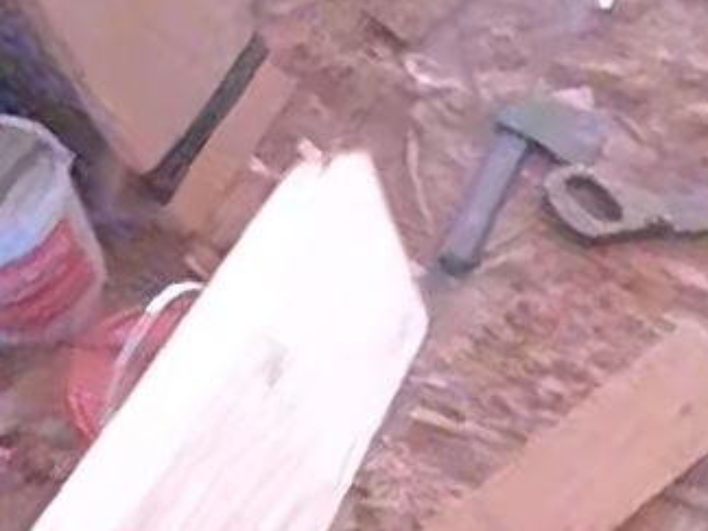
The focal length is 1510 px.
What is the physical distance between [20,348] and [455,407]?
0.510 m

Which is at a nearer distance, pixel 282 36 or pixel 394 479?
pixel 394 479

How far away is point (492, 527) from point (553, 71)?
0.579 metres

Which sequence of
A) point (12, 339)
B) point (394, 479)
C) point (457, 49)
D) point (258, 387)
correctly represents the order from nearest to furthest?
point (258, 387) < point (394, 479) < point (12, 339) < point (457, 49)

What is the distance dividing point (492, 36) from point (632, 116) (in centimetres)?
21.2

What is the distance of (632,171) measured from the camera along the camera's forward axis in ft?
5.357

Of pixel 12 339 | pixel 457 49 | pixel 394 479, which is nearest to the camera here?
pixel 394 479

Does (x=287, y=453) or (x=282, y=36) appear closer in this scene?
(x=287, y=453)

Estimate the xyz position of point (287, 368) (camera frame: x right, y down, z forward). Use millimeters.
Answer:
(-31, 47, 696)

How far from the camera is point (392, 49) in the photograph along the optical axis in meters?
1.776

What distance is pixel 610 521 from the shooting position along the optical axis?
139.2 cm

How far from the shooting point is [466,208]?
1.671 m

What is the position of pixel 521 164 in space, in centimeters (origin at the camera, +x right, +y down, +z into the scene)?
(18.4, -11.1, 168.4)

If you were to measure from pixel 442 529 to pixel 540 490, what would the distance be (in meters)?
0.099

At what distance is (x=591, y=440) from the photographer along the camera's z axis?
1.428 m

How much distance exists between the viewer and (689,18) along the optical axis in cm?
174.3

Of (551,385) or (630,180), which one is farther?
(630,180)

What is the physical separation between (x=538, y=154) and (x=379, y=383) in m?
0.938

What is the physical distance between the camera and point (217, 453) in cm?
64.1

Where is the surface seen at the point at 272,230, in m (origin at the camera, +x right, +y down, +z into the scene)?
(-0.042, -0.018, 0.769)

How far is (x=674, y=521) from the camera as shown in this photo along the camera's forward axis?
4.572 ft

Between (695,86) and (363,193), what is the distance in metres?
0.953

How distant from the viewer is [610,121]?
5.515 feet
